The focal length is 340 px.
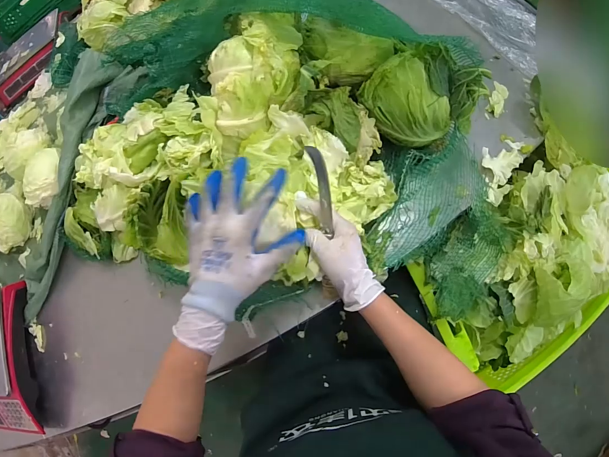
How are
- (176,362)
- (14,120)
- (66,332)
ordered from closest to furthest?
(176,362) → (66,332) → (14,120)

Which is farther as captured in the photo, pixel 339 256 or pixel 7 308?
pixel 7 308

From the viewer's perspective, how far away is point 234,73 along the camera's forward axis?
1.524 ft

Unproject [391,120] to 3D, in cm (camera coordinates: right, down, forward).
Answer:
(12.9, -15.3, 46.5)

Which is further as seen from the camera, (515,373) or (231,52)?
(515,373)

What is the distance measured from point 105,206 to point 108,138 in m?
0.125

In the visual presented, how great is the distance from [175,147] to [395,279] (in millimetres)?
445

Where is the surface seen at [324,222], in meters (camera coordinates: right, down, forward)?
(0.025, -0.007, 0.425)

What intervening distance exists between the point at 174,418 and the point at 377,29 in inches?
21.81

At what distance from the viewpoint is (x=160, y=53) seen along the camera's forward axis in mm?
561

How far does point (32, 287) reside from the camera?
521 millimetres

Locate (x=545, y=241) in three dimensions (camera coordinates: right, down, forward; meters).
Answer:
(0.413, 0.029, 0.473)

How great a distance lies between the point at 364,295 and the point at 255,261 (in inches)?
5.37

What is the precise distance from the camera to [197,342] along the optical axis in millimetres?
323

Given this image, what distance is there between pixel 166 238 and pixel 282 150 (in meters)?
0.224

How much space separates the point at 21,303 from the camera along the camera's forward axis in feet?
1.674

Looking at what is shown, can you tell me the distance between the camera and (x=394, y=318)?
0.383 m

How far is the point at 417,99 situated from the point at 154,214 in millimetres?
431

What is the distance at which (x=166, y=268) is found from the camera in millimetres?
457

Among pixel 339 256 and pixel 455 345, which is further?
pixel 455 345

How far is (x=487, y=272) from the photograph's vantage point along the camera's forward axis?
475 millimetres

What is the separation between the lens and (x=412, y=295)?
1.951 feet

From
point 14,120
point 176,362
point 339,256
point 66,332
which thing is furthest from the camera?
point 14,120
